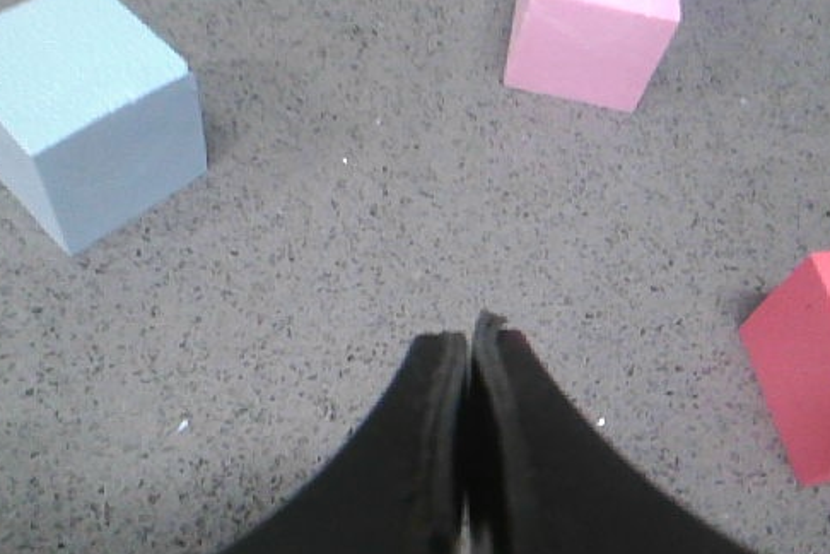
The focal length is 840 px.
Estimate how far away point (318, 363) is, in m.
0.296
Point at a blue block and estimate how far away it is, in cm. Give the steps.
Location: (77, 103)
Endpoints: (19, 4), (143, 210)
Span in pixels = sqrt((143 - 19)**2 + (210 - 4)**2) = 240 px
Physical span ~ 8.2 cm
Depth = focal length * physical span / span in pixels = 840 * 8.2 / 240 = 28.7 cm
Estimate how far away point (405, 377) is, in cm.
10.5
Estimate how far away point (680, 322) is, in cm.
33.0
